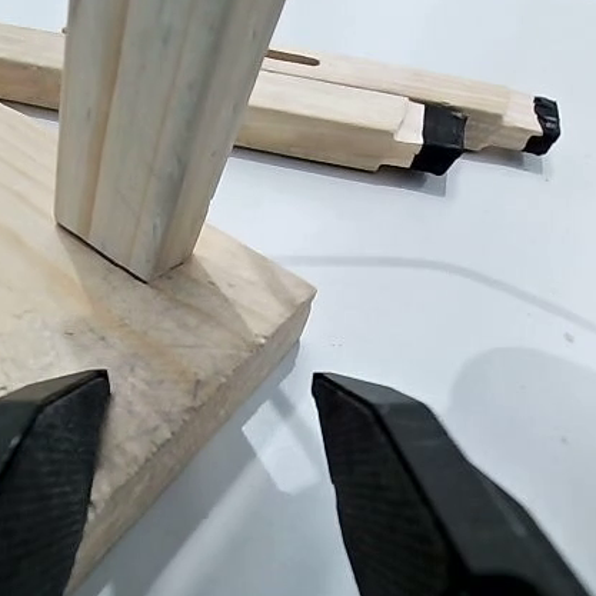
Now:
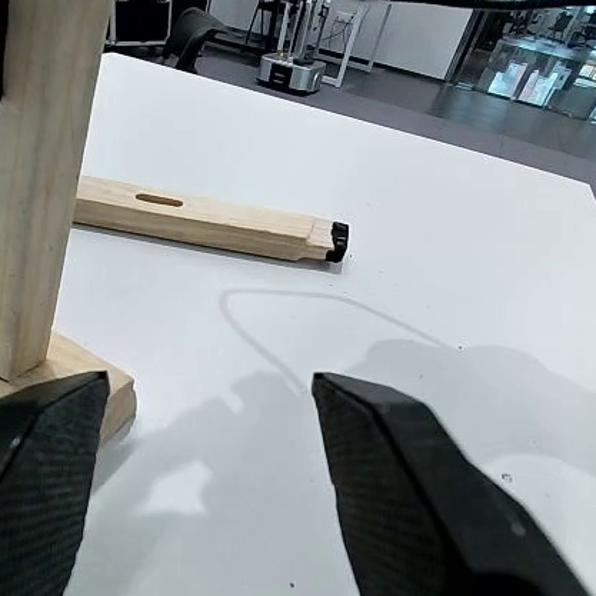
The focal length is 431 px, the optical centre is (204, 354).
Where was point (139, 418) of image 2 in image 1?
[305, 343]
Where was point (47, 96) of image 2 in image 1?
out of view
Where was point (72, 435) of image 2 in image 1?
on the gripper
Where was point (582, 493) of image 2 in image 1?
out of view
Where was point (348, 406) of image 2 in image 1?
on the gripper
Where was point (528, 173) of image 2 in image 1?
out of view
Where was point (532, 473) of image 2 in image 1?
out of view
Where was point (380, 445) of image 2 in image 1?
on the gripper
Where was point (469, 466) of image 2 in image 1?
on the gripper
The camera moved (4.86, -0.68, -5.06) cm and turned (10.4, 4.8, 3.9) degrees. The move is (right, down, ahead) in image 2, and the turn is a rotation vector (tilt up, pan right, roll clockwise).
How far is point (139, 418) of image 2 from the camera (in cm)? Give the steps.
Same point in image 1: (305, 343)
Lens distortion: small
Without the rotation = (305, 343) rotated by (-10.4, -4.8, -3.9) degrees = (270, 416)
Disparity in x = 270 − 139 = 131 px
Pixels from centre = 270 − 204 = 66 px
Depth = (focal length × move right − pixels from centre × move ahead) ÷ disparity = (431 × 4.86 − 66 × (-5.06)) ÷ 131 = (2094.66 − (-333.96)) ÷ 131 = 2428.62 ÷ 131 = 18.5 cm
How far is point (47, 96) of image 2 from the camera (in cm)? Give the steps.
Same point in image 1: out of view, so can't triangulate
Estimated depth ≈ 10.5 cm
